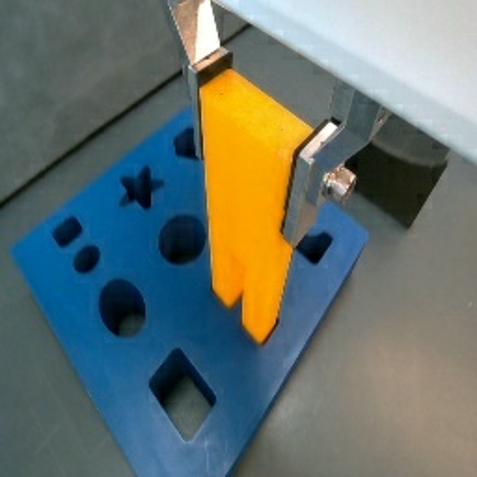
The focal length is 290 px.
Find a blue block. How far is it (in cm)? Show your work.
Location: (131, 246)
Edge pixels: (50, 218), (288, 374)
Span in pixels = √((288 − 50)² + (374 − 218)²) = 285 px
True span ≈ 23.0 cm
Depth = focal length × true span ÷ span in pixels = 290 × 23.0 ÷ 285 = 23.4 cm
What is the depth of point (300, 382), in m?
0.25
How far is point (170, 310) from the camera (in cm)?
22.4
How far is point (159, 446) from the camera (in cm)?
18.2
